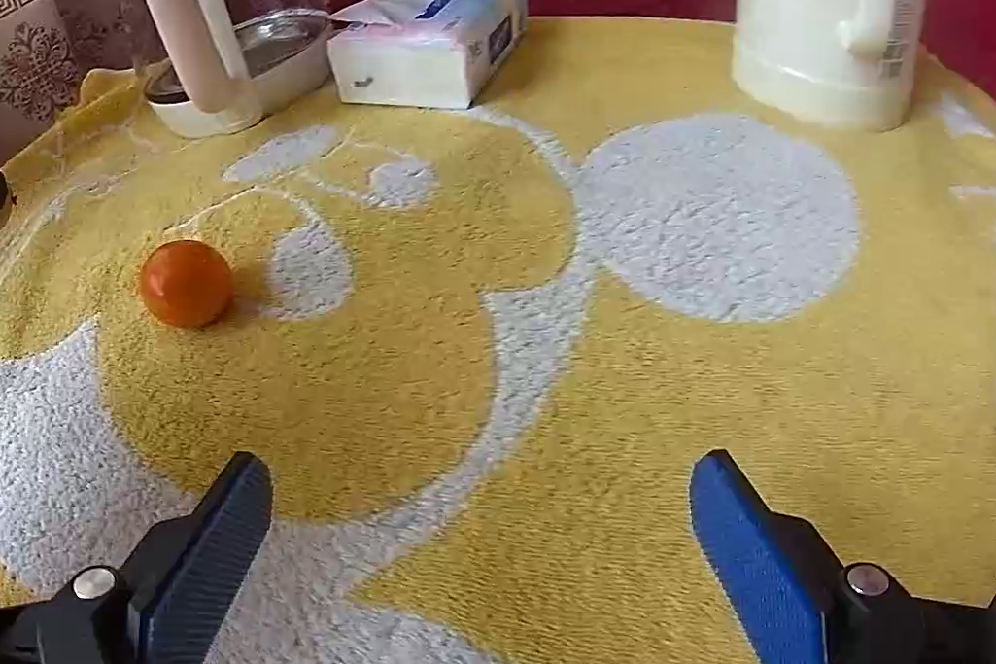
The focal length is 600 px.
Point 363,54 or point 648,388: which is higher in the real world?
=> Point 363,54.
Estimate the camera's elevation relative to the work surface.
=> Approx. 152 mm.
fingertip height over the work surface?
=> Approx. 36 mm.
